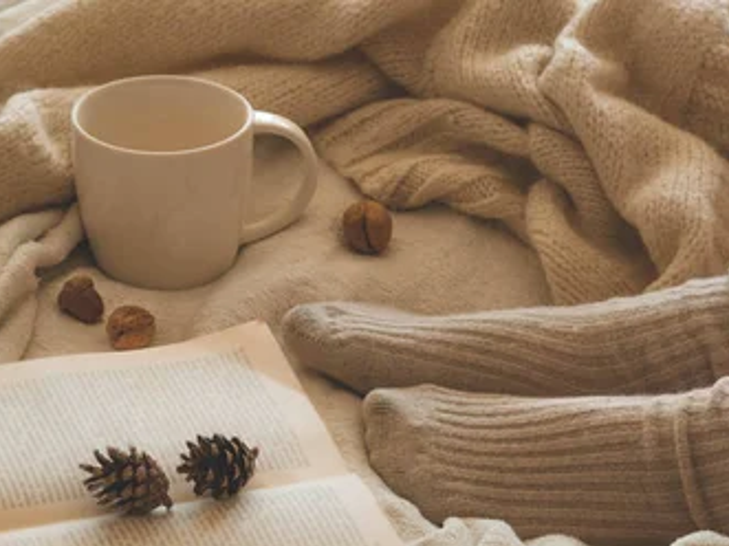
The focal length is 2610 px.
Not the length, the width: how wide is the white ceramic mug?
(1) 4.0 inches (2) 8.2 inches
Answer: (1)
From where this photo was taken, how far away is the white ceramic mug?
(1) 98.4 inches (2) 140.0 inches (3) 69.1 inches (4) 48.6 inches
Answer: (4)
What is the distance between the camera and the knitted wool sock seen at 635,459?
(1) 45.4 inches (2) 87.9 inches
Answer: (1)
